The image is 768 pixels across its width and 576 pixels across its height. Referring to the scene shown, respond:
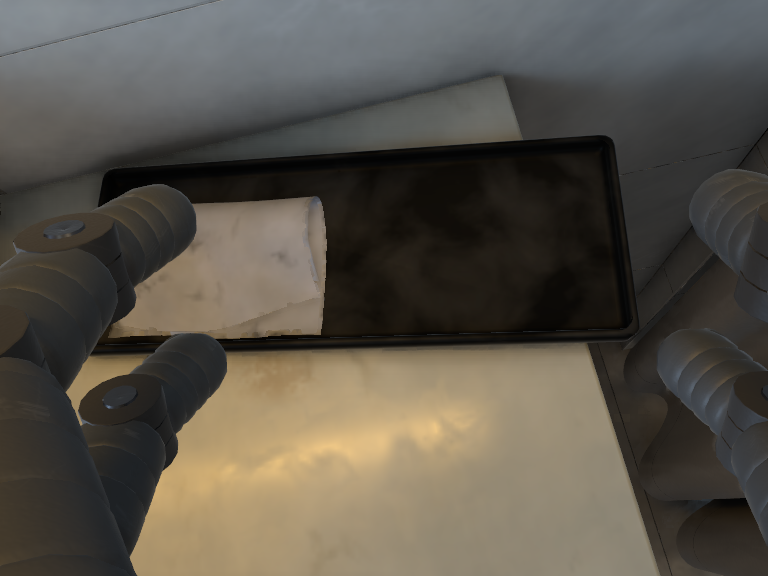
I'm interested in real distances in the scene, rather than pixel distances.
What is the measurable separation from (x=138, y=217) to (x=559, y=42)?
347mm

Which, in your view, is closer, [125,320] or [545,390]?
[545,390]

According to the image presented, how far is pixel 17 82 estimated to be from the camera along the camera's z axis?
0.339 m

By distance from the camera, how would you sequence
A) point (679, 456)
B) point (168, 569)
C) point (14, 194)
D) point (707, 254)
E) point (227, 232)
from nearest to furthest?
point (168, 569) < point (227, 232) < point (14, 194) < point (707, 254) < point (679, 456)

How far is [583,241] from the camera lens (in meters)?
0.354

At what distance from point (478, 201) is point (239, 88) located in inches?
6.30

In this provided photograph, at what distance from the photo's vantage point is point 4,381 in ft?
0.226

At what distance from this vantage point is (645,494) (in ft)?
3.406

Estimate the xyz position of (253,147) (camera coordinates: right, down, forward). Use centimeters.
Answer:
(-8.7, -9.3, 41.2)

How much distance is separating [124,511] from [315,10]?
29.3 cm

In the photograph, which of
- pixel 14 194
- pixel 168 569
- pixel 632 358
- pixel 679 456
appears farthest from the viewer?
pixel 632 358

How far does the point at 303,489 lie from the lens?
13.15 inches

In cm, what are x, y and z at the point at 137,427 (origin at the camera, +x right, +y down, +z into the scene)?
(-4.7, 2.7, 11.8)

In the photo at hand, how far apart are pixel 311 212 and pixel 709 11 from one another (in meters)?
0.280

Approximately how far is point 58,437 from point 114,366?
1.101 ft

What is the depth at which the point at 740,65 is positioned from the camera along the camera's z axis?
45.0 cm

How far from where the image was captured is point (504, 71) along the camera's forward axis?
1.336 feet

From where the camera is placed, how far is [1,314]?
0.266ft

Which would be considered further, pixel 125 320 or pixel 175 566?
pixel 125 320

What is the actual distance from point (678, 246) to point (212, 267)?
0.631 m

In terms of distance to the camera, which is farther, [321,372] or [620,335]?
[321,372]

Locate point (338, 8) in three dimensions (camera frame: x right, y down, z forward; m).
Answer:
(-0.024, -0.150, 0.333)

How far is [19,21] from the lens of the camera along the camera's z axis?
0.996 feet
